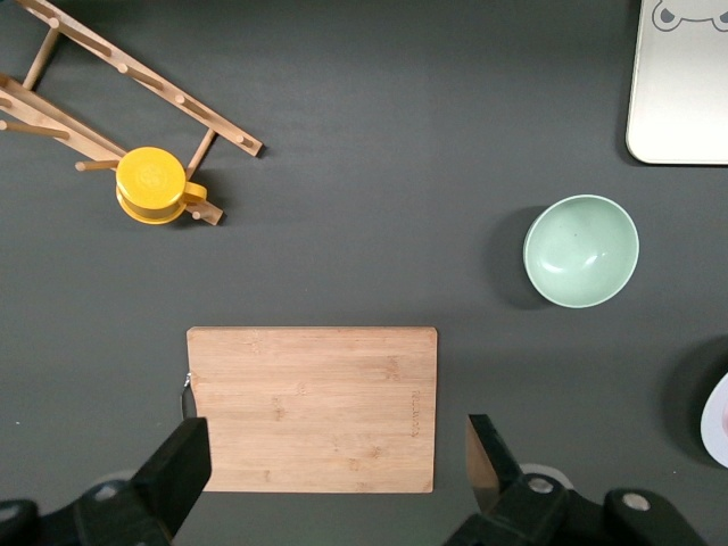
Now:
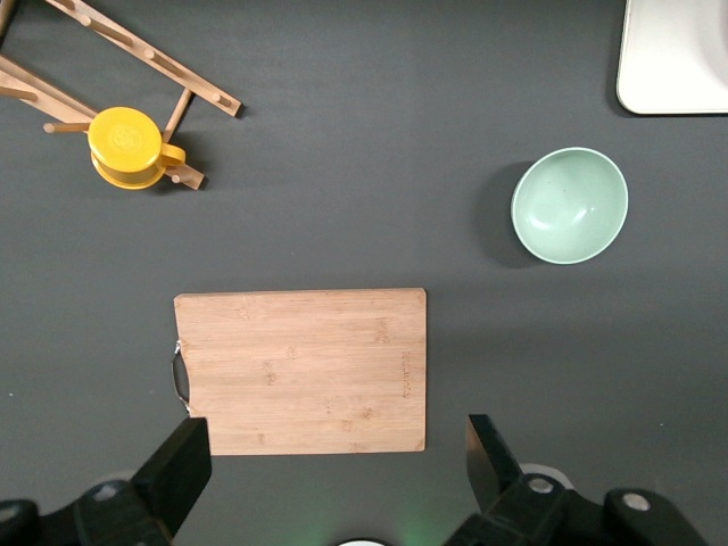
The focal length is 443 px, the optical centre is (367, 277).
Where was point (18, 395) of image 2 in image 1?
[26, 423]
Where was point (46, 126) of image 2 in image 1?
[77, 165]
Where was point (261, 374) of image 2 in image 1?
[269, 410]
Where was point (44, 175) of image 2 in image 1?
[68, 208]
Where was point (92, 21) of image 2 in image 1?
[129, 68]
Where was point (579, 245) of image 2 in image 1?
[590, 289]
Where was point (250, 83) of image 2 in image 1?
[272, 125]
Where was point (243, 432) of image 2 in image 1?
[250, 468]
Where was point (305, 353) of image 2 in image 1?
[315, 389]
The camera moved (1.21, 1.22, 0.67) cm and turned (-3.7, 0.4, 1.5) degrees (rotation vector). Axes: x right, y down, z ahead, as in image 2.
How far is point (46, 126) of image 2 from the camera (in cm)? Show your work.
Match in image 1: (77, 165)
Lens distortion: small
Corrected for the turn = (77, 165) rotated by (3.7, -0.4, -1.5) degrees = (64, 141)
Disparity in x = 64 - 46 = 18 px
Pixels from centre = 64 - 367 = -303 px
Depth = (focal length * move right - pixels from centre * move ahead) / disparity = (443 * 1.21 - (-303) * 0.67) / 18 = (536.03 - (-203.01)) / 18 = 739.04 / 18 = 41.1 cm
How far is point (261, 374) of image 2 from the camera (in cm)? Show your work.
Match in image 1: (269, 410)
Lens distortion: small
Corrected for the turn = (269, 410) rotated by (3.7, -0.4, -1.5) degrees = (271, 382)
Disparity in x = 271 - 261 = 10 px
Pixels from centre = 271 - 367 = -96 px
Depth = (focal length * move right - pixels from centre * move ahead) / disparity = (443 * 1.21 - (-96) * 0.67) / 10 = (536.03 - (-64.32)) / 10 = 600.35 / 10 = 60.0 cm
